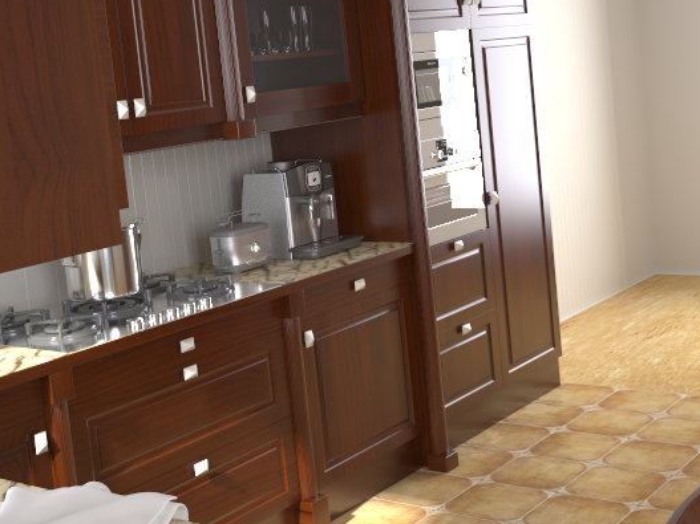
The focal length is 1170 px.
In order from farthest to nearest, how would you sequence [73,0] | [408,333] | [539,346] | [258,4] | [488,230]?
[539,346]
[488,230]
[408,333]
[258,4]
[73,0]

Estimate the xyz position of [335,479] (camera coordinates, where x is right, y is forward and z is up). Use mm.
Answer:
(-47, 3787, -690)

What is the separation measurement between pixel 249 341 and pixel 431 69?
133 centimetres

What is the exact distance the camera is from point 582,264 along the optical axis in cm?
643

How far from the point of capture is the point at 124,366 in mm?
3066

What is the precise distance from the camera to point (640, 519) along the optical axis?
11.8 ft

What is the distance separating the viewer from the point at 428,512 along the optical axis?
150 inches

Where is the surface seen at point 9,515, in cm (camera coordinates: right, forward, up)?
(-49, 173, -37)

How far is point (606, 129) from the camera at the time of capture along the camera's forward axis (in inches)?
262

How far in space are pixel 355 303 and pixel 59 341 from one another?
3.71ft

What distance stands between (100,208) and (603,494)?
2781 mm

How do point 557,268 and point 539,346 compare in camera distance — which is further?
point 557,268

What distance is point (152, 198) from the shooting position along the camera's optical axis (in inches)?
154

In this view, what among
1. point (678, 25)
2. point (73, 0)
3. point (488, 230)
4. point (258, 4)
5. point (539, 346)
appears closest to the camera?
point (73, 0)

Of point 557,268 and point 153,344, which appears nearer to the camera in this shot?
point 153,344

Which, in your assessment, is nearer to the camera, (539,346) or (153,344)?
(153,344)

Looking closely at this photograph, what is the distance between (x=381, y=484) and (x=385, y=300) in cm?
63

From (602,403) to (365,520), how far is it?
1.37 metres

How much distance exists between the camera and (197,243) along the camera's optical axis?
4078 millimetres

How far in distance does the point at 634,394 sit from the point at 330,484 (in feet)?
5.23

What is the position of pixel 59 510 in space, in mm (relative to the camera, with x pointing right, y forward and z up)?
(-428, 1748, -364)

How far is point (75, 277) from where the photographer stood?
3.30 metres

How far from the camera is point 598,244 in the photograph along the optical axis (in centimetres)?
658
